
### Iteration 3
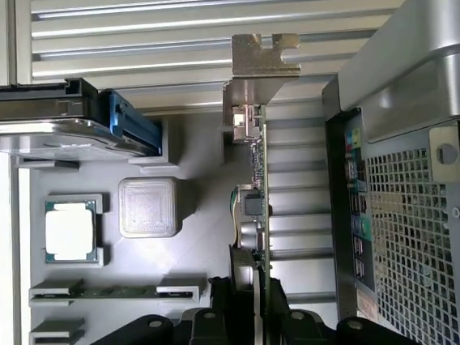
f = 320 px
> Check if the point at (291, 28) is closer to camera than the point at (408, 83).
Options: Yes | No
No
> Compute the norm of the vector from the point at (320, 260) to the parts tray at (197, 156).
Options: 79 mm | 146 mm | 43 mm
146 mm

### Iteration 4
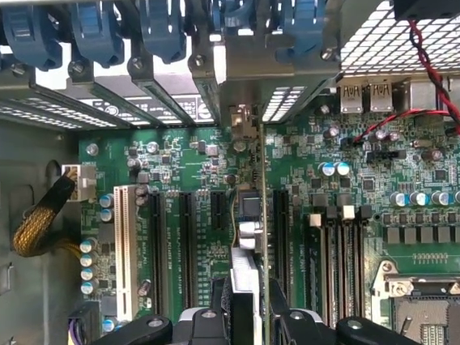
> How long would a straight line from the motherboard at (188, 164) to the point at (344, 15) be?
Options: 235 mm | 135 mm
135 mm
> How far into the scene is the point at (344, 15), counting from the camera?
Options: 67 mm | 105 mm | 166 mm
105 mm
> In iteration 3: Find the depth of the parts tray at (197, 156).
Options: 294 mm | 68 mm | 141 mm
294 mm

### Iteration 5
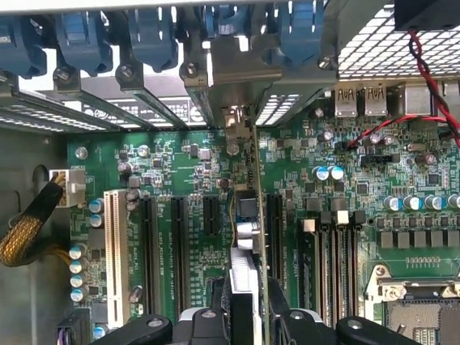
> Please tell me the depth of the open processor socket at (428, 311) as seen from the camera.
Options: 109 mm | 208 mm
208 mm
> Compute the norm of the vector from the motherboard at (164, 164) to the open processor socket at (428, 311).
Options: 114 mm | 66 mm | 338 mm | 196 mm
196 mm
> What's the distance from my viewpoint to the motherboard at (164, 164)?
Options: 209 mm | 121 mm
209 mm
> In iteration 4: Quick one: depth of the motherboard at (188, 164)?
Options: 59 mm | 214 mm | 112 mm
214 mm
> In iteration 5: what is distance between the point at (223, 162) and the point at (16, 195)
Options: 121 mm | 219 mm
121 mm

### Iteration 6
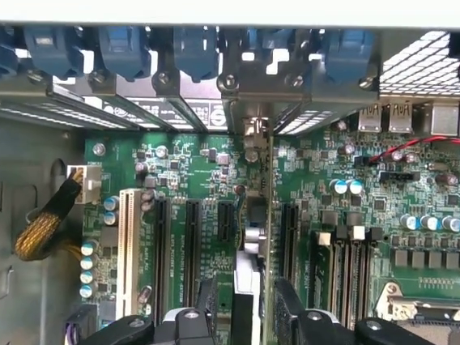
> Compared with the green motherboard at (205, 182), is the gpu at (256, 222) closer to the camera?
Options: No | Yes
Yes
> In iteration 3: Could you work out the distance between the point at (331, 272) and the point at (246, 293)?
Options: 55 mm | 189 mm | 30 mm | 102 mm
189 mm
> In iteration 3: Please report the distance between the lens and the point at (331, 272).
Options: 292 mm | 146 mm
292 mm
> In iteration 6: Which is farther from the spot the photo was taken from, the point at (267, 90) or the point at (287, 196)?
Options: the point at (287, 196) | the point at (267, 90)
the point at (287, 196)
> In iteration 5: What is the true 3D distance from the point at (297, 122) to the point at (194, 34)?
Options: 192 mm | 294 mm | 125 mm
125 mm
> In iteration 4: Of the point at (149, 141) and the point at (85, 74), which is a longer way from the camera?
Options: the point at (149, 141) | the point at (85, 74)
the point at (149, 141)
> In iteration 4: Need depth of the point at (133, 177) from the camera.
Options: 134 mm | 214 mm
214 mm
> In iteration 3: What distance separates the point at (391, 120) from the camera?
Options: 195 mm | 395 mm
195 mm
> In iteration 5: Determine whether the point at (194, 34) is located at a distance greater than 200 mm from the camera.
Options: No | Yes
No
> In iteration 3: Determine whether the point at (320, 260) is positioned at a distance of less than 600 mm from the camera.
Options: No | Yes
Yes
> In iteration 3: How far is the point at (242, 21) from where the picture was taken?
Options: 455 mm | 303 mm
303 mm
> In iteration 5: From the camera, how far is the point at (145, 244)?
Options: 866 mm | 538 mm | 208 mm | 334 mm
208 mm
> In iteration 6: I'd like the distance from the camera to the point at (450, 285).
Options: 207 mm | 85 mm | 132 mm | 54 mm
207 mm
